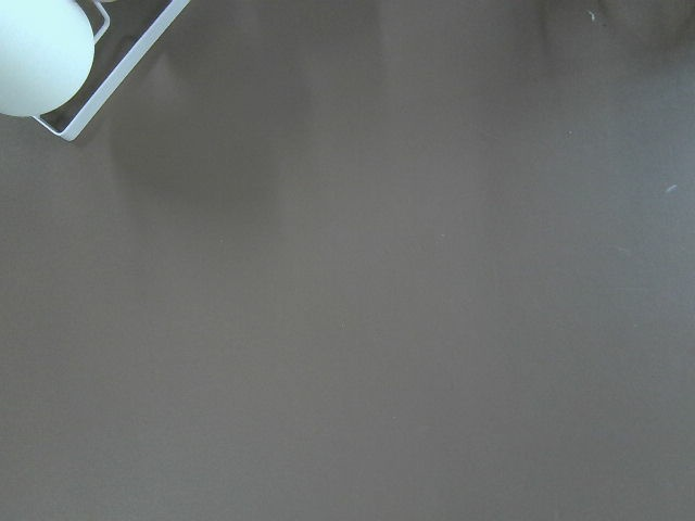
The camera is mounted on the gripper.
> How far does the camera sit from the spot at column 629, row 448?
Approximately 339 mm
> How far does the camera sit from the spot at column 211, row 77?
Approximately 346 mm
> How far does the camera sit from the spot at column 169, row 240?
Approximately 340 mm
> How far does the camera sit from the spot at column 237, row 422?
Approximately 335 mm
> How far does the camera sit from the spot at column 534, row 112?
Approximately 349 mm
> How far does the camera sit from the spot at column 361, row 268?
Approximately 341 mm
> what's the real distance the spot at column 169, row 240 to the spot at column 237, row 422
Approximately 130 mm
